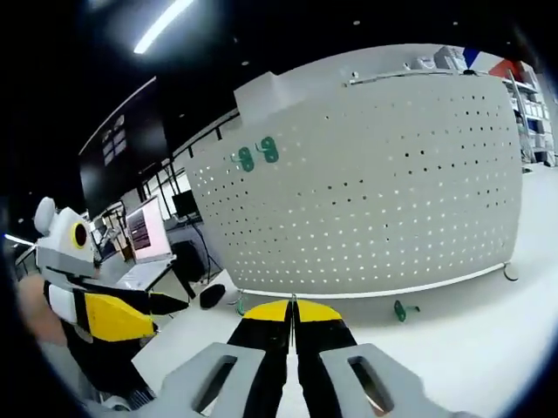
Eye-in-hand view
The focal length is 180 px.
> Farther one, the surface at x=331, y=186 or the surface at x=219, y=173?
1: the surface at x=219, y=173 2: the surface at x=331, y=186
1
> Roughly how far is the surface at x=331, y=186 from the surface at x=396, y=88 in the actual scene?
1: 18.7 cm 2: 10.1 cm 3: 34.6 cm
1
> The surface at x=396, y=88 or the surface at x=154, y=221: which one is nearer the camera?
1: the surface at x=396, y=88 2: the surface at x=154, y=221
1
> Need to know if the surface at x=339, y=171 is further from the camera than the surface at x=277, y=201.
1: Yes 2: No
2
> How far does the camera sit from the surface at x=299, y=260?
1: 66.4 cm 2: 18.9 cm 3: 35.4 cm
3
